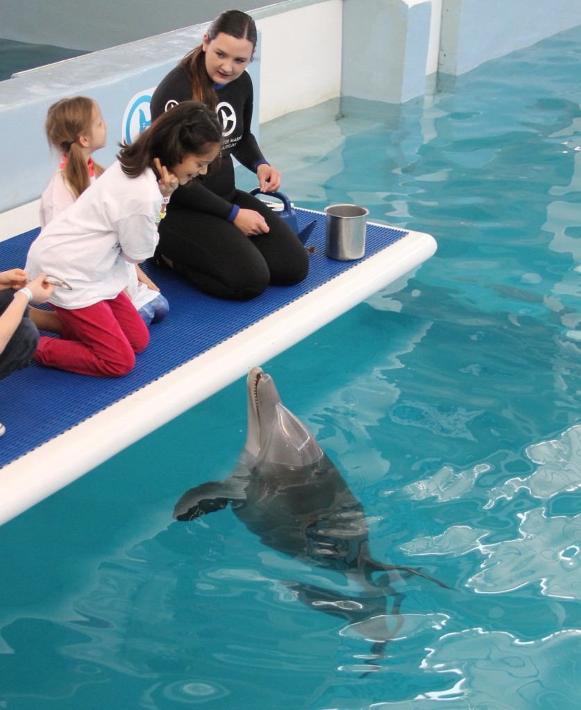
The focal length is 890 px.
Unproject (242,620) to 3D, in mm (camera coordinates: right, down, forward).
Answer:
(-142, 792, 2641)

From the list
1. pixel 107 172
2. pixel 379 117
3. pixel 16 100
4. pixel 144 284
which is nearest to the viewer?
pixel 107 172

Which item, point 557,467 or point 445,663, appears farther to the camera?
point 557,467

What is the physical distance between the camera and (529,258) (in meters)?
4.84

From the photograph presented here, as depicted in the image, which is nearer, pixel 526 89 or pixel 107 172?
pixel 107 172

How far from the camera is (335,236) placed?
4.01m

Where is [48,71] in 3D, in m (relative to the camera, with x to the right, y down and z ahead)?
(-1.32, -1.55, 4.85)

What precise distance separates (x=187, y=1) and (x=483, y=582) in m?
8.05

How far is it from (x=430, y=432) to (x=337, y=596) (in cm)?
99

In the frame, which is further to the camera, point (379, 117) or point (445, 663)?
point (379, 117)

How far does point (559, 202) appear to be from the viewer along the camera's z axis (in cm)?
549

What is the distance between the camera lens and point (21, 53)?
980 cm

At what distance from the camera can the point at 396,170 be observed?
6.02 m

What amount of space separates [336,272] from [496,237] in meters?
1.52

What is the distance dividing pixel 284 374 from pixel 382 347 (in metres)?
0.51

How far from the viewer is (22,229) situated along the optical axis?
14.2ft

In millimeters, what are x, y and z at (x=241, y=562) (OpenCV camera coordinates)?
(-158, 668, 2852)

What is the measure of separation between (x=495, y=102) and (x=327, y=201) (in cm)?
277

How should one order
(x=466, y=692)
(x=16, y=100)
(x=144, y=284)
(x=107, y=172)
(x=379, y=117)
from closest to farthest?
(x=466, y=692) → (x=107, y=172) → (x=144, y=284) → (x=16, y=100) → (x=379, y=117)

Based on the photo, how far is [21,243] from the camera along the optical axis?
4.04 metres

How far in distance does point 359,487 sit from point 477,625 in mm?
705

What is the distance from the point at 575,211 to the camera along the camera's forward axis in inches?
212

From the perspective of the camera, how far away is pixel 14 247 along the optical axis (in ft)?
13.0
